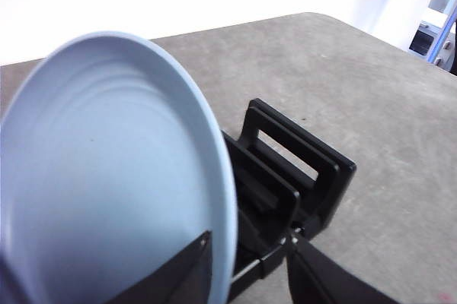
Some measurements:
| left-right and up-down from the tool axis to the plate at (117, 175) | 7.1 cm left, then 0.5 cm up |
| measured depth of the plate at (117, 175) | 18.6 cm |
